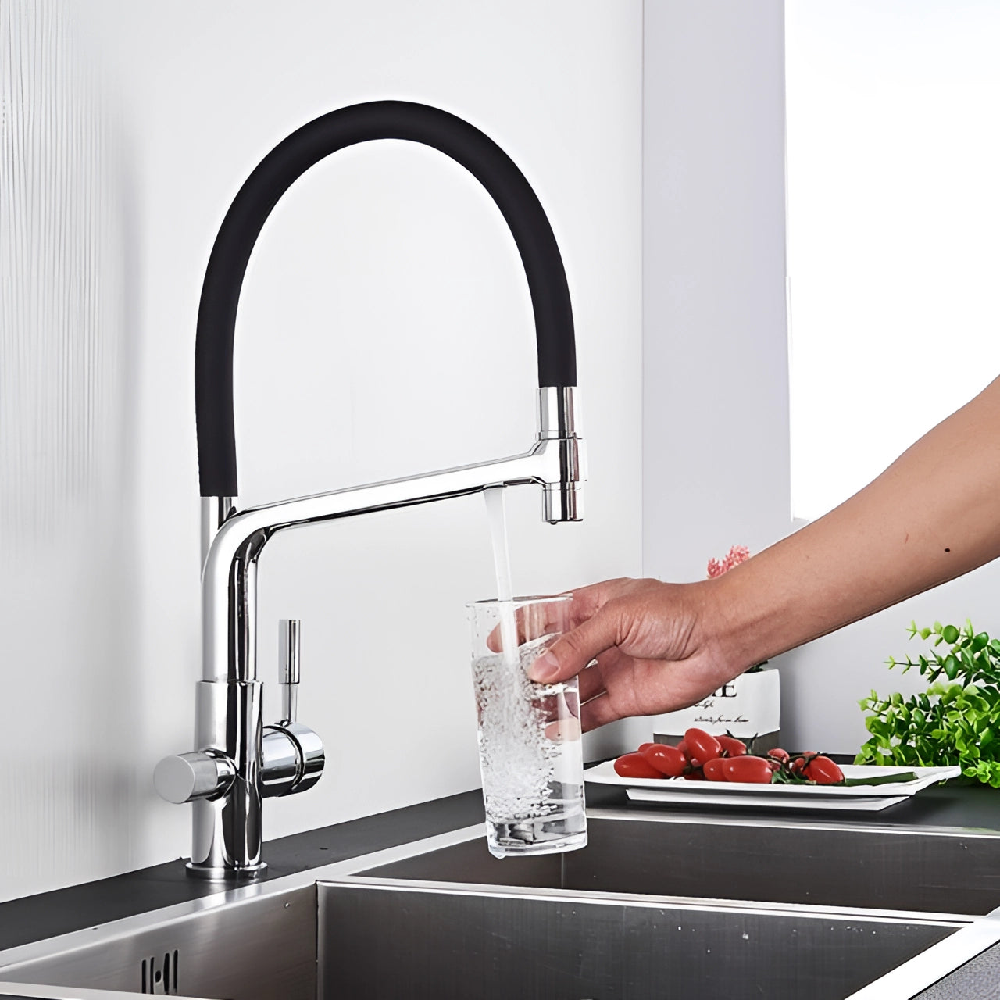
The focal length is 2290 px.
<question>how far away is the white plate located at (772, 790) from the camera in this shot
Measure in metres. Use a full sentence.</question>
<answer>The distance from the camera to the white plate located at (772, 790) is 1.66 m.</answer>
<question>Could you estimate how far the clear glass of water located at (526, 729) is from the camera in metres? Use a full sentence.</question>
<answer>The image puts the clear glass of water located at (526, 729) at a depth of 1.19 m.</answer>
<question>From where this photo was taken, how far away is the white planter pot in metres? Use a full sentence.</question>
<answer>The distance from the camera to the white planter pot is 1.94 m.</answer>
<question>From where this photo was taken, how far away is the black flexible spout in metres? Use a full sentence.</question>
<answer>The distance between the camera and the black flexible spout comes out to 1.39 m.</answer>
